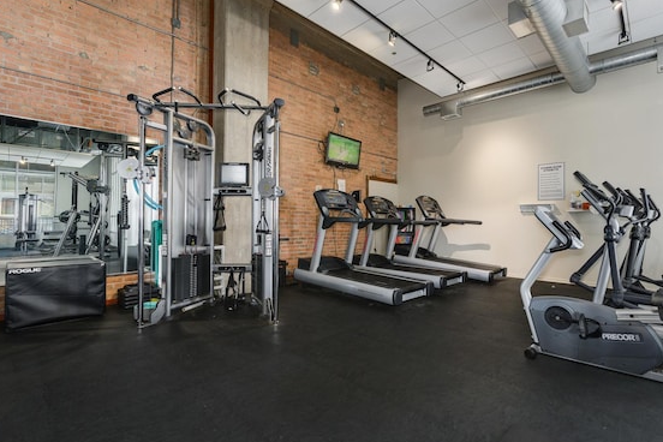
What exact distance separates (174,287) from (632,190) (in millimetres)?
6783

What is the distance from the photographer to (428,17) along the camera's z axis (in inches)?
171

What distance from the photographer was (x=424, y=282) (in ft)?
14.7

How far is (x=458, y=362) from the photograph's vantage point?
2.54m

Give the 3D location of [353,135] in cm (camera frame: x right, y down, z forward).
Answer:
(52, -193, 734)

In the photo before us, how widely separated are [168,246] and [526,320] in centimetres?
392

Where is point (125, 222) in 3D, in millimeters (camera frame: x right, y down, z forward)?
(-2298, 18, 3820)

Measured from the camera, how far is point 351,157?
7130mm

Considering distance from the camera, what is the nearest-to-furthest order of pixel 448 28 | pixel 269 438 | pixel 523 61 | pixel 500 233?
1. pixel 269 438
2. pixel 448 28
3. pixel 523 61
4. pixel 500 233

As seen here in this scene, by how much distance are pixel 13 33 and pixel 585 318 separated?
6.12 metres

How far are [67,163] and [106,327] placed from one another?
201 cm

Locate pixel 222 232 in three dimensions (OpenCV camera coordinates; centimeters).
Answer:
(-154, 16, 479)

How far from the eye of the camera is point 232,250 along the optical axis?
191 inches

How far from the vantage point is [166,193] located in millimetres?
3431

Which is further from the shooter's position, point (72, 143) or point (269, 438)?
point (72, 143)

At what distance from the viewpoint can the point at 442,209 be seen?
730cm

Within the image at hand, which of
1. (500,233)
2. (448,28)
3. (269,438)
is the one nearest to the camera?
(269,438)

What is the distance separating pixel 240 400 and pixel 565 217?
604cm

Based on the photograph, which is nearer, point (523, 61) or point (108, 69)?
point (108, 69)

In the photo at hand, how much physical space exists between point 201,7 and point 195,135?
6.71ft

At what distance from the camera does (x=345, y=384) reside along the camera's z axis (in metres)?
2.20

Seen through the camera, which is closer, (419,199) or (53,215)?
(53,215)

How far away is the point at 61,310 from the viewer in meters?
3.55
